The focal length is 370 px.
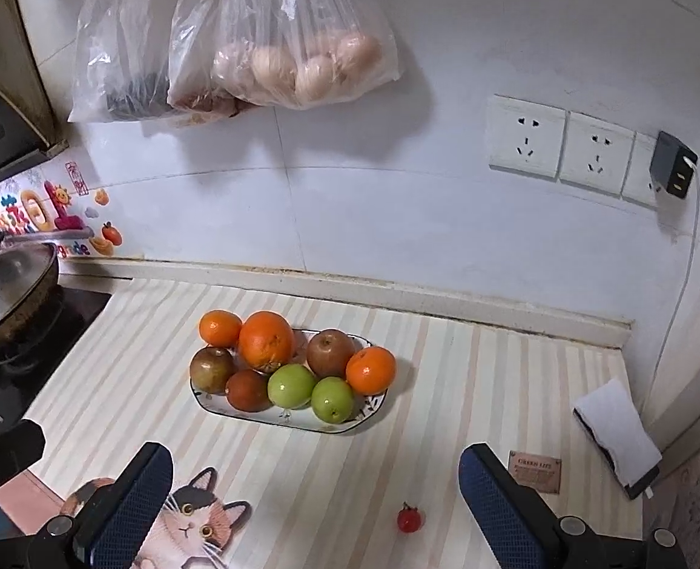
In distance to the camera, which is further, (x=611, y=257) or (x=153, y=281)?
(x=153, y=281)

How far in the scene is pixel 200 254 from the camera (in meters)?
0.660

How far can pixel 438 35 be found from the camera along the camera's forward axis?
1.091 feet

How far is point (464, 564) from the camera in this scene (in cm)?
30.0

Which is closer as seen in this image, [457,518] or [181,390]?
[457,518]

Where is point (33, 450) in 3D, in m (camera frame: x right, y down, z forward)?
(-0.130, 0.063, 0.101)

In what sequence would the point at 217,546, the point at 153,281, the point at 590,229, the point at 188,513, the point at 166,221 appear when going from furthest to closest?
the point at 153,281 → the point at 166,221 → the point at 590,229 → the point at 188,513 → the point at 217,546

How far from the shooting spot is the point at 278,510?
363 mm

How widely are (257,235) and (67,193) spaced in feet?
1.572

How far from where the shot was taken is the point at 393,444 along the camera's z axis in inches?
16.66

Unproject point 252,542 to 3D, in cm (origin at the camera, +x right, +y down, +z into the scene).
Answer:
(-10.4, 28.2, 33.2)

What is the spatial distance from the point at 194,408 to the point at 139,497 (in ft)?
1.487

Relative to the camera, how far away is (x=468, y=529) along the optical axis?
0.331 m

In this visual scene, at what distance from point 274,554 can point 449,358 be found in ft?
1.151

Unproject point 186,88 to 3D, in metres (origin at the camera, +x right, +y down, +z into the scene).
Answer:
(-0.159, -0.210, 0.322)

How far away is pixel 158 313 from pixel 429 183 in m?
0.527

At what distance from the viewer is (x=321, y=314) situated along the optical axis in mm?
605

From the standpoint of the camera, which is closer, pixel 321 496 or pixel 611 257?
pixel 321 496

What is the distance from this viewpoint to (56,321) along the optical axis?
0.591 metres

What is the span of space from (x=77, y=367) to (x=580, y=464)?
32.66 inches

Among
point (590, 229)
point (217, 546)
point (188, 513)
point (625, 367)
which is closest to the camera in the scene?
point (217, 546)

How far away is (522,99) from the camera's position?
0.352 m

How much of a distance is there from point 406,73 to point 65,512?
0.717 meters
